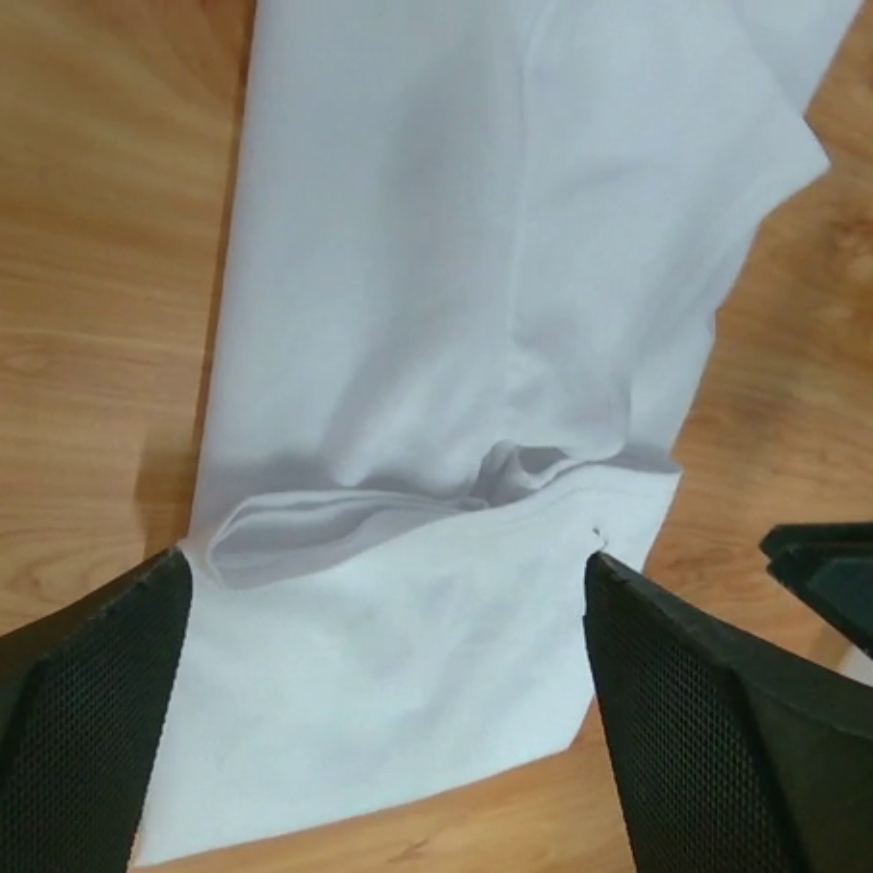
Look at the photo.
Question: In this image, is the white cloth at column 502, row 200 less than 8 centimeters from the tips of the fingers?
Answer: No.

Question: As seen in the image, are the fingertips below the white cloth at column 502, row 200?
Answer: Yes.

